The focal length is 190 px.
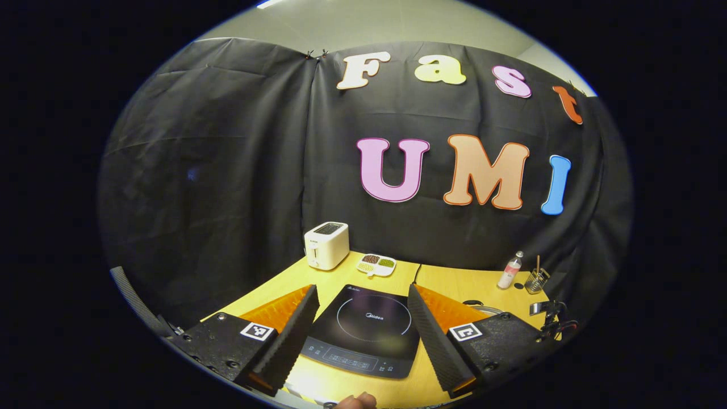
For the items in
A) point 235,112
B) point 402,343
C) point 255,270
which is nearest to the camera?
point 402,343

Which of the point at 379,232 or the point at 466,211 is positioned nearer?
the point at 466,211

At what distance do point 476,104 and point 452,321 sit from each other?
0.826 metres

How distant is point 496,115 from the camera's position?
19.49 inches

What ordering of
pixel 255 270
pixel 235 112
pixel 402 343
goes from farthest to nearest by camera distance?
pixel 255 270 > pixel 235 112 > pixel 402 343

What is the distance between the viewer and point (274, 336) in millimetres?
61

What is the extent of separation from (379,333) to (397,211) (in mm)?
533

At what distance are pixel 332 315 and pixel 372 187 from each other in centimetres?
56.0

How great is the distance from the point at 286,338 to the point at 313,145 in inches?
34.02

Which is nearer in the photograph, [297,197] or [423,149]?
[423,149]

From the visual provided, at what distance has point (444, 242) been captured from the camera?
69.6 centimetres

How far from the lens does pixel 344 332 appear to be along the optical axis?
29.6 cm

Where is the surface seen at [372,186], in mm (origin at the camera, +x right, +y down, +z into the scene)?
(37, -110, 742)

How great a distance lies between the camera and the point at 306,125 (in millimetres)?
807

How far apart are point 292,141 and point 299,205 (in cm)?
36.2

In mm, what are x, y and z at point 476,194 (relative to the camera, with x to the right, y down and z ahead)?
(437, -66, 609)

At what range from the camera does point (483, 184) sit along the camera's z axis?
588mm

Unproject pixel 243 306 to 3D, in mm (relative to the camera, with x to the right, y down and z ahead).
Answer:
(-359, 328, 378)

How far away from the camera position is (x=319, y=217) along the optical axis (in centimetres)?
83.9

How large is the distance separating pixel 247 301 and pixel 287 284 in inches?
6.64

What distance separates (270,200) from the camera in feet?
2.396

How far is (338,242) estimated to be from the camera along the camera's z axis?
685mm

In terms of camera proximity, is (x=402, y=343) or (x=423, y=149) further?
(x=423, y=149)
